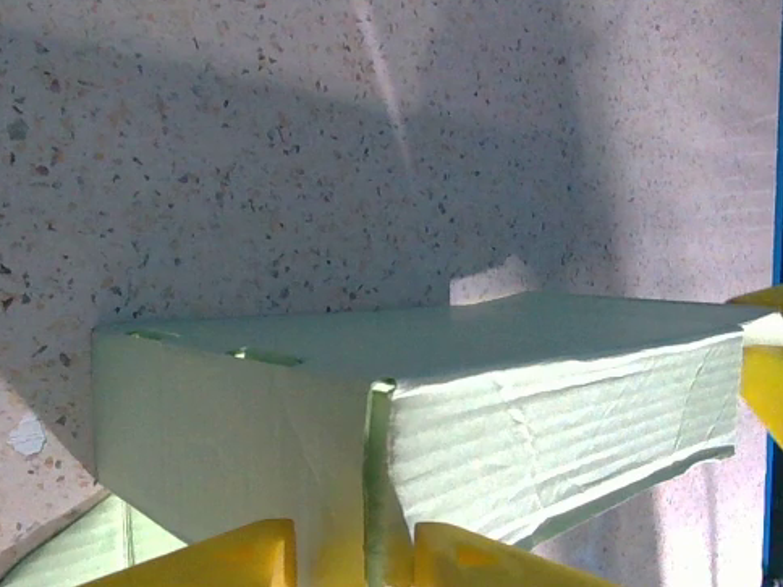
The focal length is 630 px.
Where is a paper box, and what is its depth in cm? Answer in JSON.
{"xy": [507, 418], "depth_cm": 10.8}
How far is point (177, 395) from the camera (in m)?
0.128
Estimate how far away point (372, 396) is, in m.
0.088
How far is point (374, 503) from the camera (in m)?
0.090
